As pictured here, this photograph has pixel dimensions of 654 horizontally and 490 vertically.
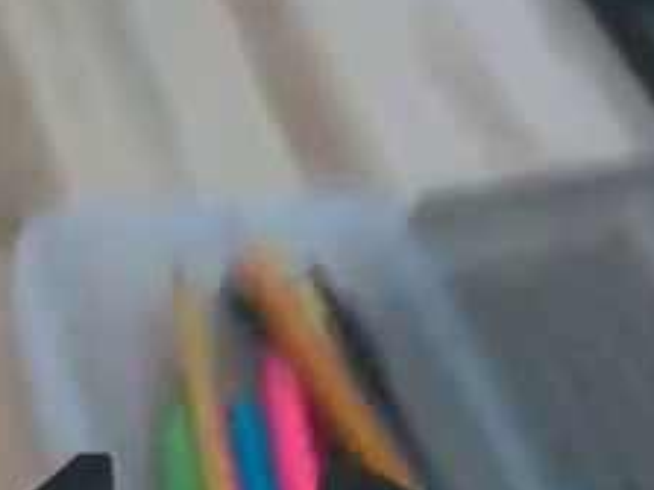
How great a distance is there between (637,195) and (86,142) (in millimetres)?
214

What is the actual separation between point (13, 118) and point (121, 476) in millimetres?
132

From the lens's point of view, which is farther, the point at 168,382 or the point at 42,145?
the point at 42,145

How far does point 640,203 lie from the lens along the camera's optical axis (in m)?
0.402

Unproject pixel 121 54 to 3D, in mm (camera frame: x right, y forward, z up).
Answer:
(-77, 355, 71)

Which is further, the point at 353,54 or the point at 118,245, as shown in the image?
the point at 353,54

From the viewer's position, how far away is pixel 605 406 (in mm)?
342

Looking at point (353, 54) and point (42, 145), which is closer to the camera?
point (42, 145)

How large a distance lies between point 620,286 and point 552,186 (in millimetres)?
45

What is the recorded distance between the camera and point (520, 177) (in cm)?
42.5

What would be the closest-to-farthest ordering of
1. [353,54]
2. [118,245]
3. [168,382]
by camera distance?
[168,382] < [118,245] < [353,54]

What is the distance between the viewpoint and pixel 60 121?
12.62 inches

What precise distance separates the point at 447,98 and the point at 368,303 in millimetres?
147

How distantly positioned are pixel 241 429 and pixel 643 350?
171mm

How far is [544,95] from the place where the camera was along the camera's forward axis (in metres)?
0.472

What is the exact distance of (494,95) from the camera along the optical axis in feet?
1.487

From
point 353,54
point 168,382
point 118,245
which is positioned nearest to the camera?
point 168,382

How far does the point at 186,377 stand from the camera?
0.264 metres

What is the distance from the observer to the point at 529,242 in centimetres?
37.3

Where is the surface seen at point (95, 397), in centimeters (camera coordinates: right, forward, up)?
(-6.5, 26.1, -4.3)

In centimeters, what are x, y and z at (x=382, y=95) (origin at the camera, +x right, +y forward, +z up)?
(2.0, 41.5, 6.1)

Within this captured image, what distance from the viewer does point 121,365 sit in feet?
0.886

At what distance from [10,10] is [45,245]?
10.8 centimetres
